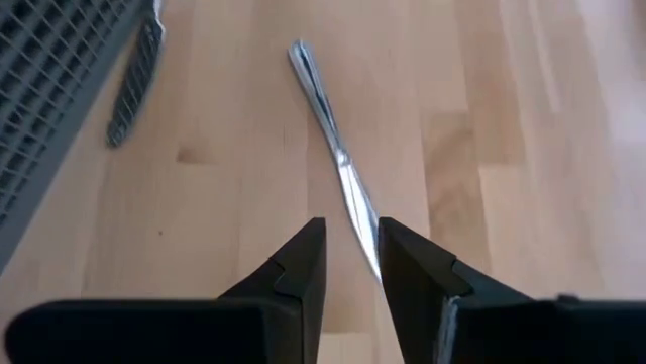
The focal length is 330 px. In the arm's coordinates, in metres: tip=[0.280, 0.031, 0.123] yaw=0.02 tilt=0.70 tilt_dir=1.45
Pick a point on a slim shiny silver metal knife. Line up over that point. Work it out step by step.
Slim shiny silver metal knife: pixel (333, 131)
Spot straight below the gripper: (315, 265)
Gap right in the image ≈ 0.014 m
Gap up in the image ≈ 0.102 m
Image right, in the arm's axes = (cos(yaw), sin(yaw)) = (cos(0.02), sin(0.02)) = (1.000, 0.020)
Image up, in the arm's axes = (-sin(yaw), cos(yaw)) = (-0.020, 1.000)
Move = gap right * image right + gap up * image up = 0.014 * (1.000, 0.020) + 0.102 * (-0.020, 1.000) = (0.012, 0.102) m
Target = tip + move = (0.280, 0.031) + (0.012, 0.102) = (0.292, 0.133) m
Length of the move = sqrt(0.012^2 + 0.102^2) = 0.103 m
Lined up to begin with (within 0.02 m)? 0.103 >= 0.02, so no
